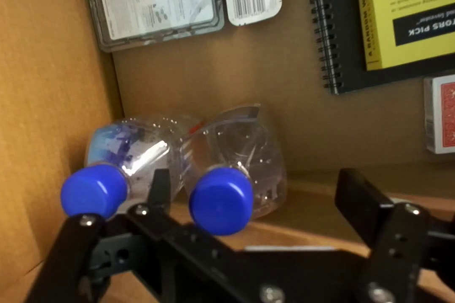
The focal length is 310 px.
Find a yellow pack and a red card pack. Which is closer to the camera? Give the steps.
Yellow pack: at (413, 28), depth ≈ 23.0 cm
Red card pack: at (443, 87), depth ≈ 25.4 cm
Compare the depths: 23.0 < 25.4
Closer: yellow pack
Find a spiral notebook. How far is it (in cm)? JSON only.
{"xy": [348, 77], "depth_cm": 27.3}
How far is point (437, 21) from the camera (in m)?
0.225
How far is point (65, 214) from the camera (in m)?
0.223
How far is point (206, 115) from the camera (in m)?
0.315
